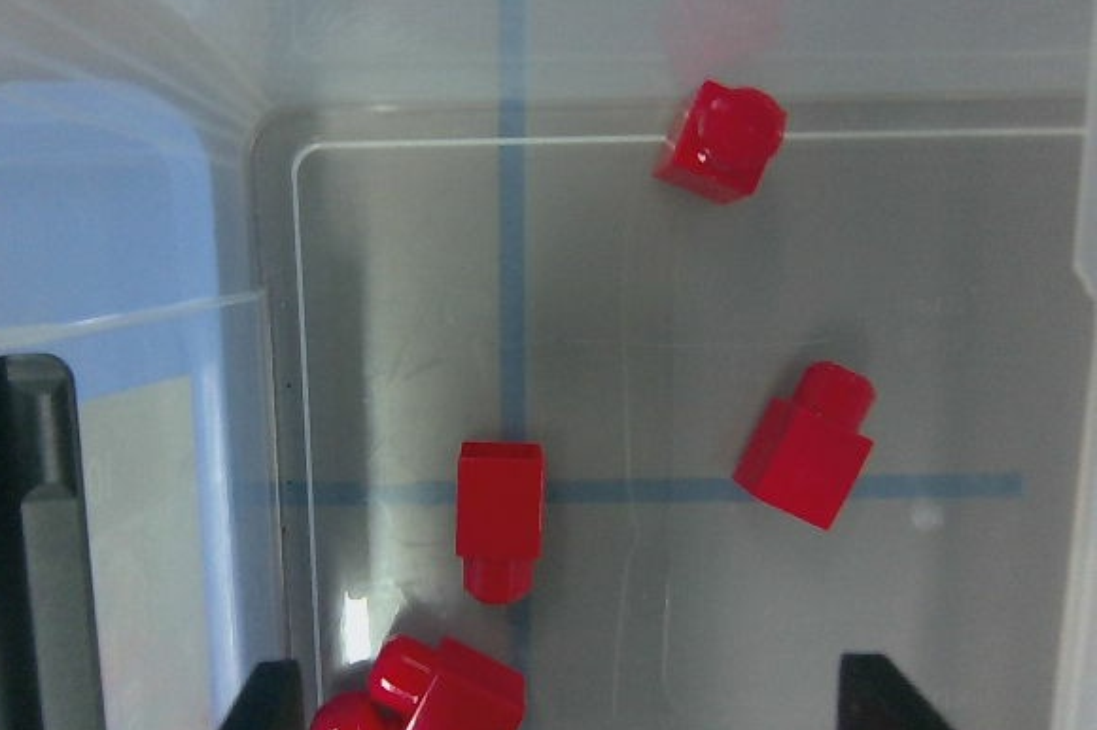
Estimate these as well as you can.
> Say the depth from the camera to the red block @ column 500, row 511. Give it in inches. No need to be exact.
The camera is 12 inches from the red block @ column 500, row 511.
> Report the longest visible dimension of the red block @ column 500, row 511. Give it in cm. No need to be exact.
I'd say 6 centimeters.
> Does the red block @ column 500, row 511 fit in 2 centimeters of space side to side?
nope
